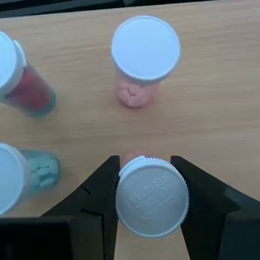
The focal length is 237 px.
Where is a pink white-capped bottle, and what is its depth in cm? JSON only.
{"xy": [151, 196], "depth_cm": 8.3}
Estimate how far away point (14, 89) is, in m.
0.10
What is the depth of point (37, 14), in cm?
18.5
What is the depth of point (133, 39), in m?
0.09
